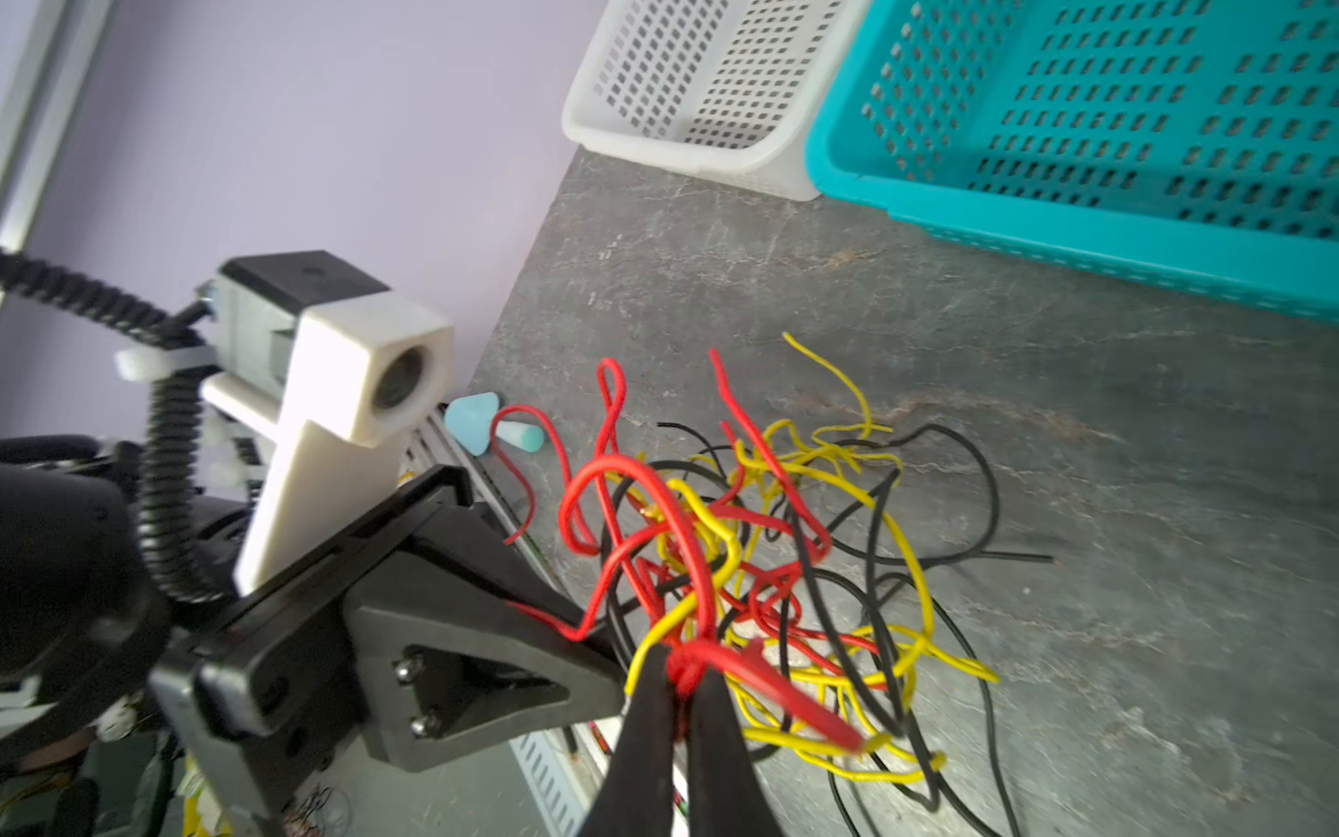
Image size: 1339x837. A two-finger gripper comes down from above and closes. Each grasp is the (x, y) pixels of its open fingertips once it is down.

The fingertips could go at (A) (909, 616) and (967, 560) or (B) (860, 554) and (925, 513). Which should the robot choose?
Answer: B

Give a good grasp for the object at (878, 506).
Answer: [[862, 552], [923, 488]]

